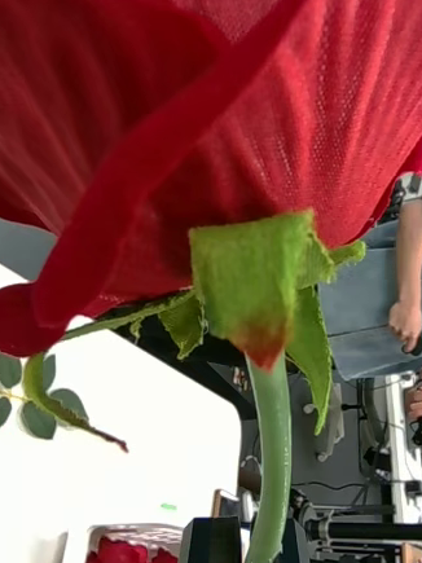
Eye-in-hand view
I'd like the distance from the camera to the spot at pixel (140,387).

74.7 centimetres

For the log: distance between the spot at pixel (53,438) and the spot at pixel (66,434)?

2.1 centimetres

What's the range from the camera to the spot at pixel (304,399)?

348.3 centimetres

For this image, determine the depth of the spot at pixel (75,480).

61.3 centimetres

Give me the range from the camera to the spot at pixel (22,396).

56.1 centimetres

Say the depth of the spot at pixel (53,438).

59.4 centimetres

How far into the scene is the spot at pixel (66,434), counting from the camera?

61.3 centimetres

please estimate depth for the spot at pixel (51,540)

56.8 centimetres

